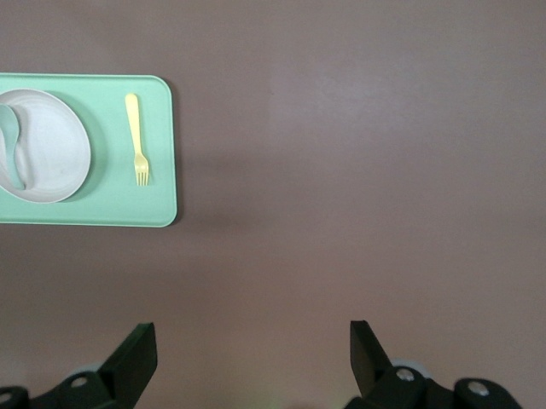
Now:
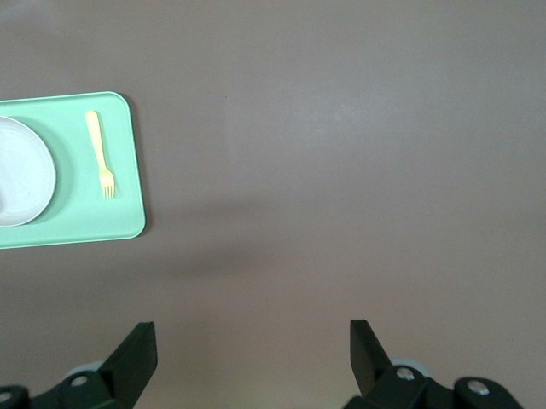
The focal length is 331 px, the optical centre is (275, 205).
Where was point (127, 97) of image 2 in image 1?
[170, 82]
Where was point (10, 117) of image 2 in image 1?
[48, 92]
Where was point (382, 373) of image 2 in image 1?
on the gripper
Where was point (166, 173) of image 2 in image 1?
[203, 165]
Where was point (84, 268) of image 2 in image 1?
[111, 251]
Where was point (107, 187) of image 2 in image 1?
[141, 174]
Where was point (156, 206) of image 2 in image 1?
[189, 198]
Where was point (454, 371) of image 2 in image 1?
hidden
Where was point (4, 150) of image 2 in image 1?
[40, 125]
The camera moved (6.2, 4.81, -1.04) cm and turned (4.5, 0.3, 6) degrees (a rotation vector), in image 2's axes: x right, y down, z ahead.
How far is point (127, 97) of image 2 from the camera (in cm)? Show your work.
In image 1: (170, 82)
Lens distortion: small
Without the rotation = (170, 82) rotated by (-4.5, -0.3, -6) degrees = (160, 122)
Disparity in x = 160 - 127 = 33 px
Pixels from centre = 160 - 275 = -115 px
Depth = (focal length * move right - pixels from centre * move ahead) / disparity = (331 * 6.2 - (-115) * (-1.04)) / 33 = (2052.2 - 119.6) / 33 = 1932.6 / 33 = 58.6 cm
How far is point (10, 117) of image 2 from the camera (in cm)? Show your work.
In image 1: (48, 92)
Lens distortion: small
Without the rotation = (48, 92) rotated by (-4.5, -0.3, -6) degrees = (41, 144)
Disparity in x = 41 - 10 = 31 px
Pixels from centre = 41 - 275 = -234 px
Depth = (focal length * move right - pixels from centre * move ahead) / disparity = (331 * 6.2 - (-234) * (-1.04)) / 31 = (2052.2 - 243.36) / 31 = 1808.84 / 31 = 58.3 cm
